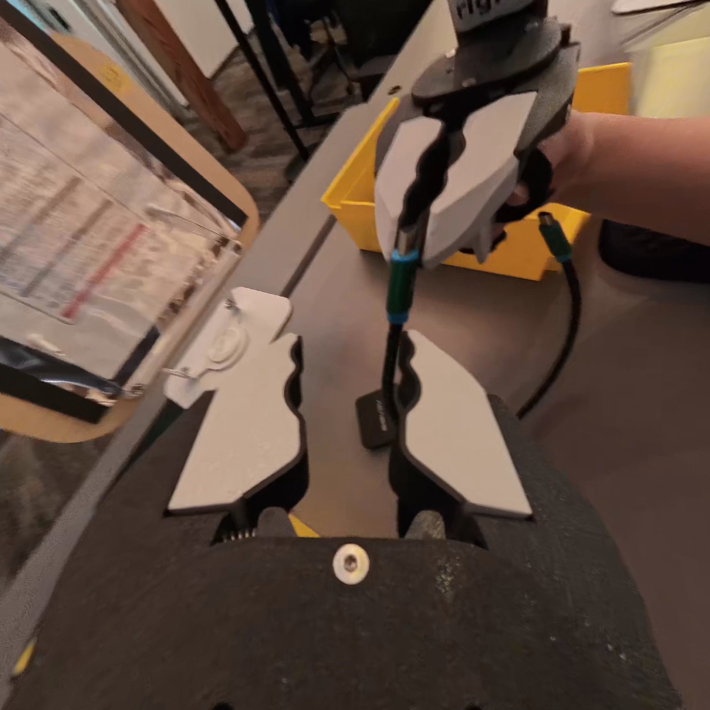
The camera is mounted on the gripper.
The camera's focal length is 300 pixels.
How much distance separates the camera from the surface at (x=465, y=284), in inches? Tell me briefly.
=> The surface at (x=465, y=284) sits 15.0 in from the camera.
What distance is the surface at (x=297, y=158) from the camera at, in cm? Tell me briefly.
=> From where the picture was taken, the surface at (x=297, y=158) is about 201.3 cm away.
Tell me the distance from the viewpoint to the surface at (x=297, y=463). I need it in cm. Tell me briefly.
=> The camera is separated from the surface at (x=297, y=463) by 7.0 cm.
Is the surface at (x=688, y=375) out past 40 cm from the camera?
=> no
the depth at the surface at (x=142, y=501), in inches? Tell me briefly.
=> The camera is separated from the surface at (x=142, y=501) by 2.4 in.
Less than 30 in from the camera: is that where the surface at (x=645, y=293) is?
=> yes
